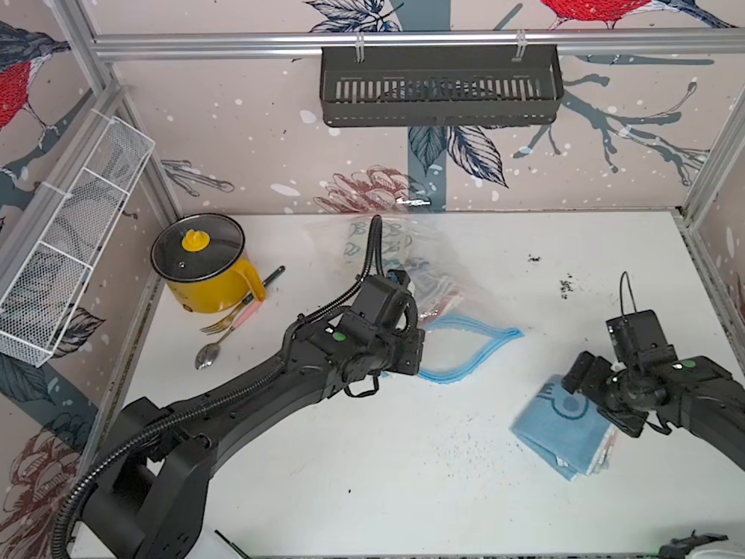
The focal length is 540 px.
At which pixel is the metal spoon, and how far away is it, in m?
(207, 354), 1.009 m
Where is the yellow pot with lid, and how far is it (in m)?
(204, 265), 0.983 m
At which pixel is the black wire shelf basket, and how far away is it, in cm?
(364, 86), 95.6 cm
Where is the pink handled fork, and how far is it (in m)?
(213, 342), 1.017 m
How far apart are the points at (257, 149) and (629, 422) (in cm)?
87.3
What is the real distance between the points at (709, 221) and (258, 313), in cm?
101.0
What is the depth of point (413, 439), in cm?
90.1
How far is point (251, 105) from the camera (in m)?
1.070
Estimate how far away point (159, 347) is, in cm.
102.4
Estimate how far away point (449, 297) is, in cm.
103.8
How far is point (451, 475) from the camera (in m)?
0.864
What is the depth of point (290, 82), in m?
1.013
